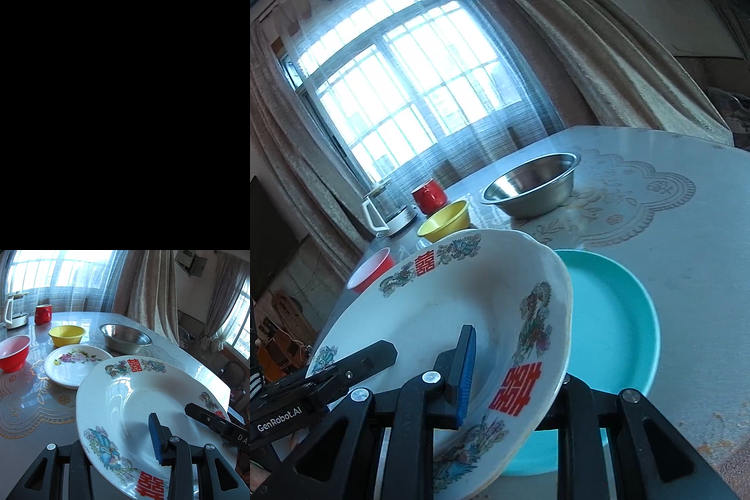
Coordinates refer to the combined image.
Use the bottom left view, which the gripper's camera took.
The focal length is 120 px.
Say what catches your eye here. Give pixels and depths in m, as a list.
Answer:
- big white plate (131, 404): 0.143 m
- floral white plate (76, 365): 0.262 m
- glossy grey table (33, 433): 0.122 m

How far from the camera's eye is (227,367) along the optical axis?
1521 millimetres

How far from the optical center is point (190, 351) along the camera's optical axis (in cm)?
206.4

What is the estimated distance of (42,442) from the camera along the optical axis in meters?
0.120

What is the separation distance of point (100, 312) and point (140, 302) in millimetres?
392

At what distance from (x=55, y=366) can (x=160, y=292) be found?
1.264 metres

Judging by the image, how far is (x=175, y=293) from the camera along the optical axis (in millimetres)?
1094

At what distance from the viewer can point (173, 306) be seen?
122.8 cm

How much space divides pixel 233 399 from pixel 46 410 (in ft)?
7.068

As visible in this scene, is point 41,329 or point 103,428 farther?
point 41,329

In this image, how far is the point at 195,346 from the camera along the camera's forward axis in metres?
1.966

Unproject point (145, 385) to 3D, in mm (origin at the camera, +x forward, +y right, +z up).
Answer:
(169, 28, -15)

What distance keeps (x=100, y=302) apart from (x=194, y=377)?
107.9 centimetres

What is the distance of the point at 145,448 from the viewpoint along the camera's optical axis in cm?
10.7

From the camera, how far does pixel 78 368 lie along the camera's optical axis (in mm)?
257

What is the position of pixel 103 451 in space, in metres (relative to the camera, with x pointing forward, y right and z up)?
(0.068, -0.015, -0.050)

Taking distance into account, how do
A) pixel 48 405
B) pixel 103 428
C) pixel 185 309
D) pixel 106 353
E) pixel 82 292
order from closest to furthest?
1. pixel 103 428
2. pixel 48 405
3. pixel 106 353
4. pixel 82 292
5. pixel 185 309
